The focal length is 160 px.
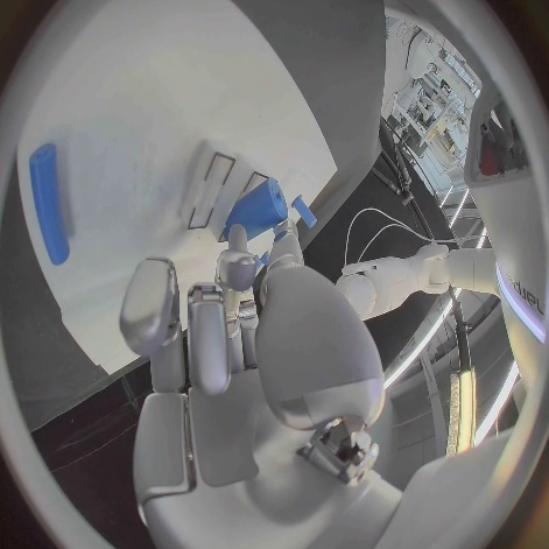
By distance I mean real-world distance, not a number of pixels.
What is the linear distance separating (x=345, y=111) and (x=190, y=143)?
20.3cm

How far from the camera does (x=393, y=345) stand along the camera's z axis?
2.946ft

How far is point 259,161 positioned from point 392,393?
3.286 metres

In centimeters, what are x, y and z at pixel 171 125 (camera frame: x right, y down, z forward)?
(-5.6, -6.6, 6.0)

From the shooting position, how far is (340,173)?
1.047 feet

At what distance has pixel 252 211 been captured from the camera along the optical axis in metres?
0.128

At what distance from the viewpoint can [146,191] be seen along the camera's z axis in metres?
0.074

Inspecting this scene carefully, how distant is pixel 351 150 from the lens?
0.265 metres

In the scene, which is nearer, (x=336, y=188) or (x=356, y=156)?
(x=356, y=156)

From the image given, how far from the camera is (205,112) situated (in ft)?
0.225

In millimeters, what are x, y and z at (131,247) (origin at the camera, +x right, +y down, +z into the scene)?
(-109, -16, 89)

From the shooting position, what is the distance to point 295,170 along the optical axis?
0.186 meters

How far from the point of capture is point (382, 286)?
1.039 feet

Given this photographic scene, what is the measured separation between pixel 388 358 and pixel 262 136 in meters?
1.329

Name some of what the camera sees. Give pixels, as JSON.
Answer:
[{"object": "long blue peg", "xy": [47, 199]}]

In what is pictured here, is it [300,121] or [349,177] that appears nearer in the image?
[300,121]

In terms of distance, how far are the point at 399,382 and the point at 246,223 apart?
10.593ft

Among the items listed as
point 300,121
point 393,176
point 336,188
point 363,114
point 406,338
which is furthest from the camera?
point 406,338
